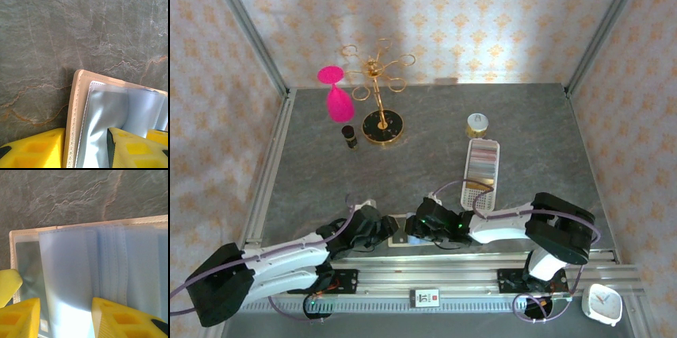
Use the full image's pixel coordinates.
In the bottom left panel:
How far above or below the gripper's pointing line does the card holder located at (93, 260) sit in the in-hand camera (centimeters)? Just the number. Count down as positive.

-3.1

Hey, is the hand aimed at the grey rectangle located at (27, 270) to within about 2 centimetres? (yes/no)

no

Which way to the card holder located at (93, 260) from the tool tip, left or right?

right

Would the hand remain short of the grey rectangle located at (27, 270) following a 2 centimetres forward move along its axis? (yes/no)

yes

